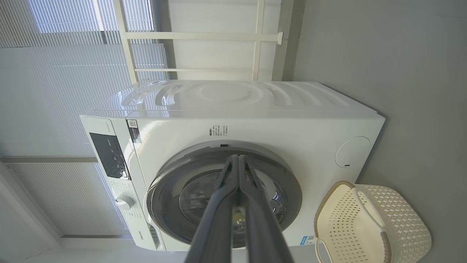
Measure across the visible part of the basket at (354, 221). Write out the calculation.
Physical size ≈ 28.8 cm
Edges: (314, 221), (422, 221)
Apparent size = 422 − 314 = 108 px
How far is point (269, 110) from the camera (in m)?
0.48
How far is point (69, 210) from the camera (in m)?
1.77
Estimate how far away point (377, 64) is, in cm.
49.9
